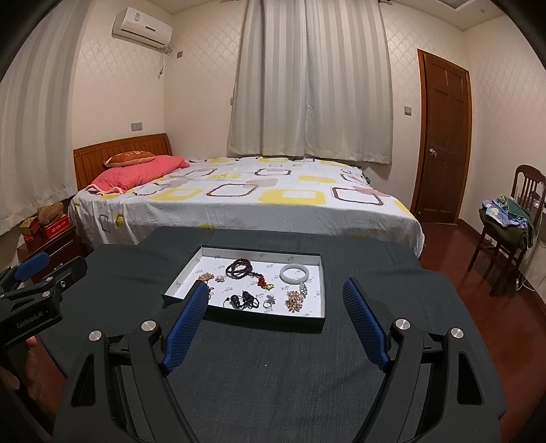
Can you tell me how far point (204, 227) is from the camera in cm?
79.2

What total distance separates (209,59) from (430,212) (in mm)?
3098

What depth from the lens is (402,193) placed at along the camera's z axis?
6.544 ft

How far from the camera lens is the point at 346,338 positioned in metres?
0.320

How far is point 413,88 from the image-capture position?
1.468 metres

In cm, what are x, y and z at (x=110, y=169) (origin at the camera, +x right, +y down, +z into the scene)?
(-128.3, -46.2, 120.2)

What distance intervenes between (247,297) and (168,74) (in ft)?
8.814

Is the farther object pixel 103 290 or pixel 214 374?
pixel 103 290

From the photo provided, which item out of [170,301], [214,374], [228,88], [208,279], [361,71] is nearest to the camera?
[214,374]

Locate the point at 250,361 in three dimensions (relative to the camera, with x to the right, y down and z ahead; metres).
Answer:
(-0.041, 0.214, 0.287)

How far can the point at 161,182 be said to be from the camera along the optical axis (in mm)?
1241

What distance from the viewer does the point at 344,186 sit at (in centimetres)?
101.8

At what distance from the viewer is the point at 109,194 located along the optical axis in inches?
39.19

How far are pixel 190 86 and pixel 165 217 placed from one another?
6.274ft

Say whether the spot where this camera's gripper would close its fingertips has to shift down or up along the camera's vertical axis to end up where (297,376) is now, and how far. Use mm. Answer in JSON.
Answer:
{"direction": "down", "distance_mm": 189}

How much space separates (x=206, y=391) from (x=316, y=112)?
2.080 metres

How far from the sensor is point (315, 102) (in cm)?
170.0

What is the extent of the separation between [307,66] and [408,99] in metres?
1.087

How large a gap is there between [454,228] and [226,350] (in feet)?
9.309

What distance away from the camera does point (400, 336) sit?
64 mm

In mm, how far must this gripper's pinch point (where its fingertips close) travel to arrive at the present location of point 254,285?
345

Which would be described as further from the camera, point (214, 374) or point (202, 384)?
point (214, 374)

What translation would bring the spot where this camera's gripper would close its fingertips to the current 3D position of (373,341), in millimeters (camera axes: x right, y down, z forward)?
(39, 11, -58)

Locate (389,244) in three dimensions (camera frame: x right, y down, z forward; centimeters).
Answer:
(39.1, 5.4, 64.3)

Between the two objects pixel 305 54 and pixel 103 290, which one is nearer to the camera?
pixel 103 290

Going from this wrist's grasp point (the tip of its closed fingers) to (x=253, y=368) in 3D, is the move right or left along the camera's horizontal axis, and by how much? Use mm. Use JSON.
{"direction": "left", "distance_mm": 36}

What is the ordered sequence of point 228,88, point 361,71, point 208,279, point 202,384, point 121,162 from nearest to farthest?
point 202,384
point 208,279
point 121,162
point 361,71
point 228,88
